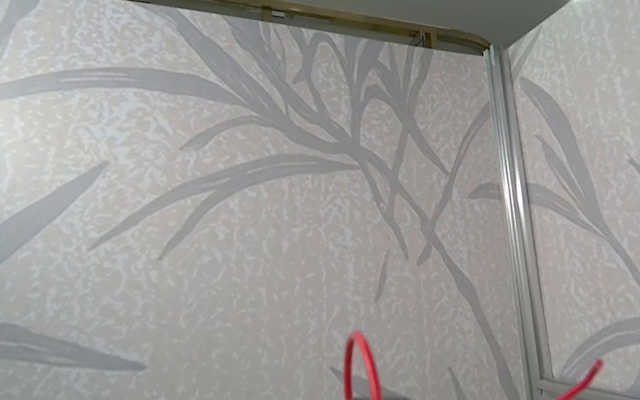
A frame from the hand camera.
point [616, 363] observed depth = 63.7 centimetres
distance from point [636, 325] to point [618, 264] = 7.5 centimetres
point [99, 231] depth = 65.0 centimetres
